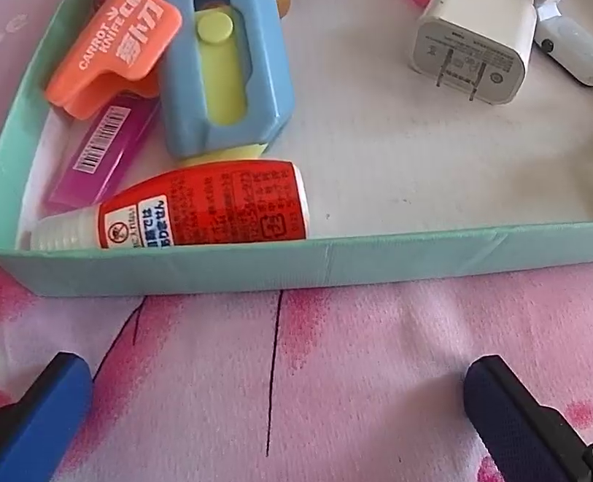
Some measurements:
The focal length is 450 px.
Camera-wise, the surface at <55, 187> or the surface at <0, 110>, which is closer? surface at <55, 187>
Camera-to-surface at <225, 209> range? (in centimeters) 10.5
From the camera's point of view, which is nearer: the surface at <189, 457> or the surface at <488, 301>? surface at <189, 457>
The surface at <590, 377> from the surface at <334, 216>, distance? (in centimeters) 9.0
